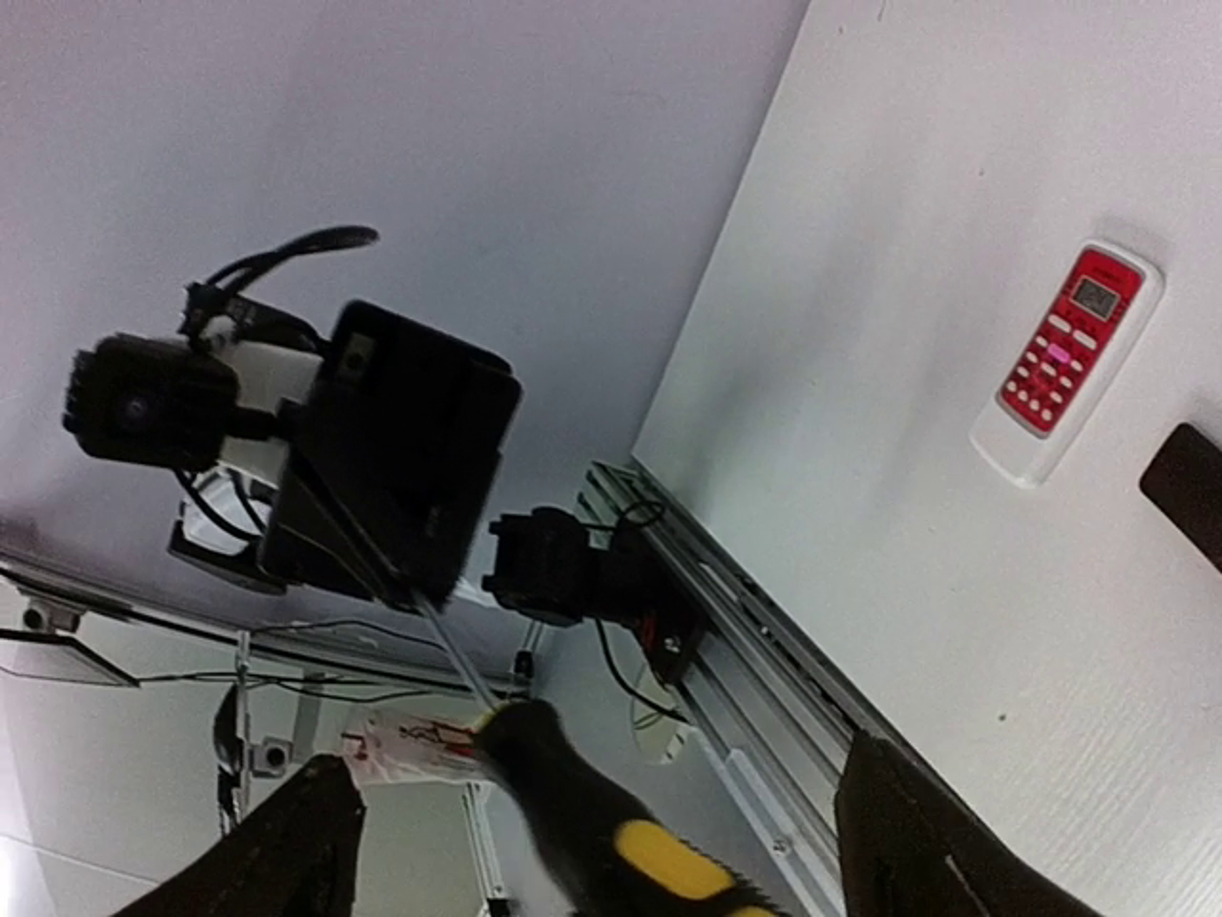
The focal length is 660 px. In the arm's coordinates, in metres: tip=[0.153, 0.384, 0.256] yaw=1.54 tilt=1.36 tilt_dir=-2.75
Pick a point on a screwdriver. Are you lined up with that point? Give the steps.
Screwdriver: at (608, 854)
Spot straight below the gripper: (593, 794)
Offset right in the picture ≈ 0.011 m
Offset up in the picture ≈ -0.011 m
Picture right, in the arm's axes = (cos(yaw), sin(yaw)) = (cos(1.54), sin(1.54)) = (0.031, 1.000)
Picture up, in the arm's axes = (-sin(yaw), cos(yaw)) = (-1.000, 0.031)
Move = offset right * picture right + offset up * picture up = 0.011 * (0.031, 1.000) + (-0.011) * (-1.000, 0.031) = (0.011, 0.011) m
New position = tip + move = (0.153, 0.384) + (0.011, 0.011) = (0.164, 0.395) m
Length of the move = sqrt(0.011^2 + 0.011^2) = 0.016 m
Lined up (within 0.02 m)? 0.016 < 0.02, so yes
